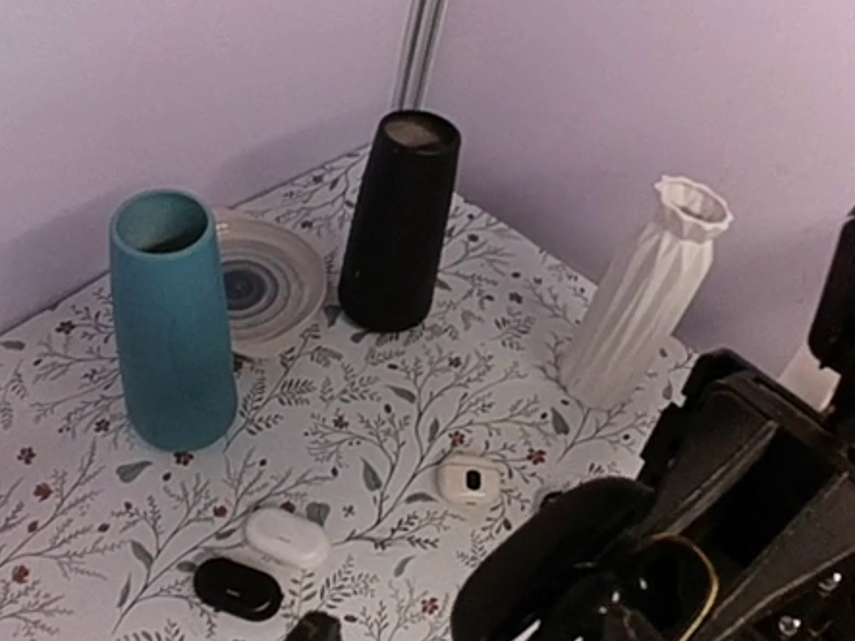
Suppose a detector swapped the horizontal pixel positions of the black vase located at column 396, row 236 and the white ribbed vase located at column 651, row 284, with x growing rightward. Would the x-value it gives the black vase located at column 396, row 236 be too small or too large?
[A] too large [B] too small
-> A
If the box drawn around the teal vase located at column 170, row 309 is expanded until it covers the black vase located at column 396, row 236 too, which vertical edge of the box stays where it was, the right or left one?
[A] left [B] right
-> A
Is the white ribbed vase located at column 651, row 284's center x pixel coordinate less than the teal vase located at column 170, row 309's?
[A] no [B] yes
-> A
